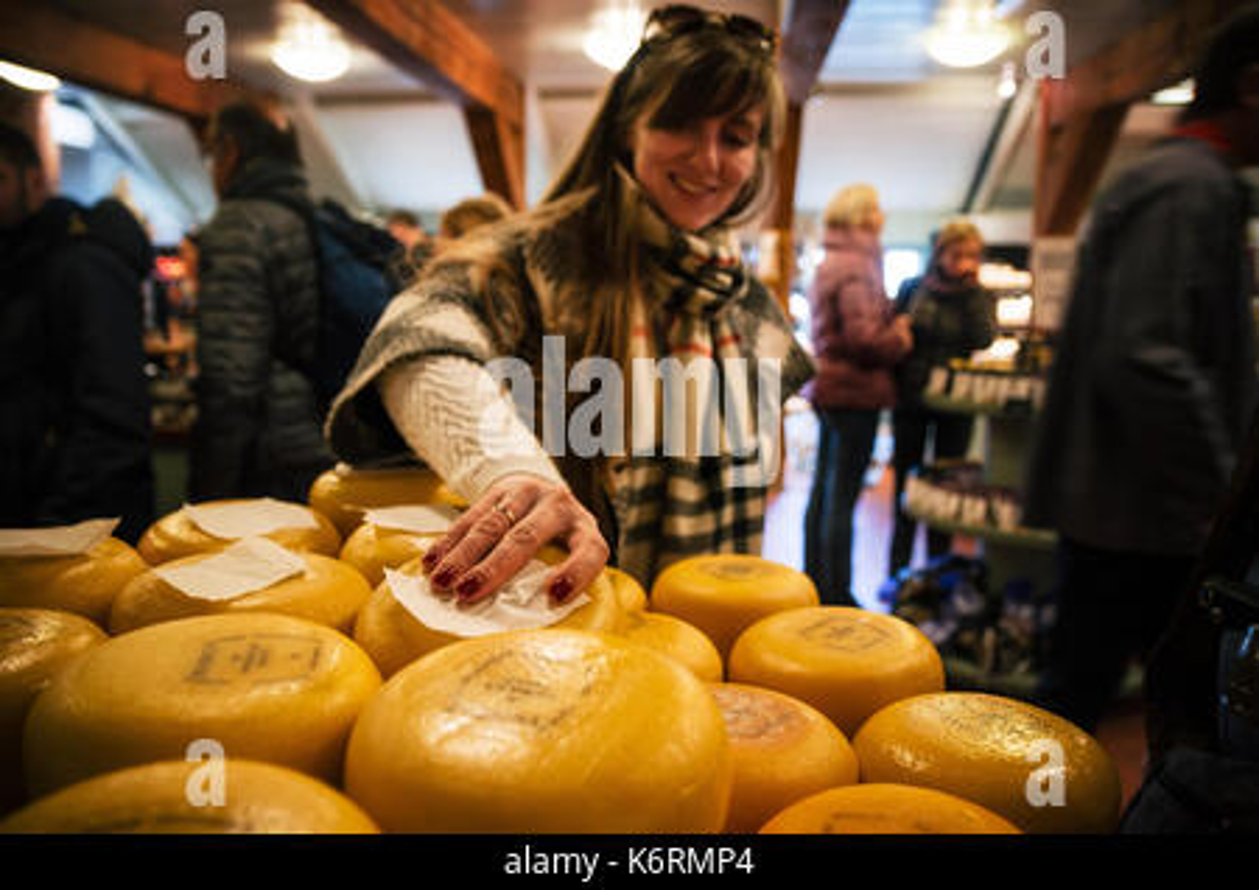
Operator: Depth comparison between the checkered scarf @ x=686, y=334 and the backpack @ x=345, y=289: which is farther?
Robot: backpack
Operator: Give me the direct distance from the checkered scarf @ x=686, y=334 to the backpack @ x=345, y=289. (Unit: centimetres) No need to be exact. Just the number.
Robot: 85
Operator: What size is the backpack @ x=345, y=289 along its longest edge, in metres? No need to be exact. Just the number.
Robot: 0.45
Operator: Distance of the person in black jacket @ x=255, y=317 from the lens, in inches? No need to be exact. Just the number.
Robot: 73
